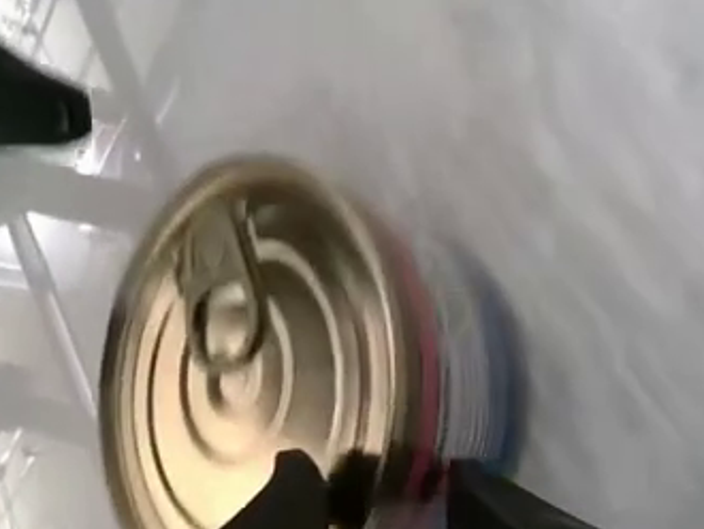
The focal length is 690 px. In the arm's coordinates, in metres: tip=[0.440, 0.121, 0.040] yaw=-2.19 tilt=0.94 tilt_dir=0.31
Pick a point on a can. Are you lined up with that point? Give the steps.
Can: at (297, 340)
Spot straight below the gripper: (390, 482)
Gap right in the image ~ -0.018 m
Gap up in the image ~ 0.025 m
Image right, in the arm's axes = (cos(yaw), sin(yaw)) = (cos(-2.19), sin(-2.19)) = (-0.580, -0.814)
Image up, in the arm's axes = (-sin(yaw), cos(yaw)) = (0.814, -0.580)
Move = gap right * image right + gap up * image up = -0.018 * (-0.580, -0.814) + 0.025 * (0.814, -0.580) = (0.031, 0.000) m
New position = tip + move = (0.440, 0.121) + (0.031, 0.000) = (0.471, 0.121) m
Distance to move = sqrt(0.031**2 + 0.000**2) = 0.031 m
Lined up (within 0.02 m)? 0.031 >= 0.02, so no
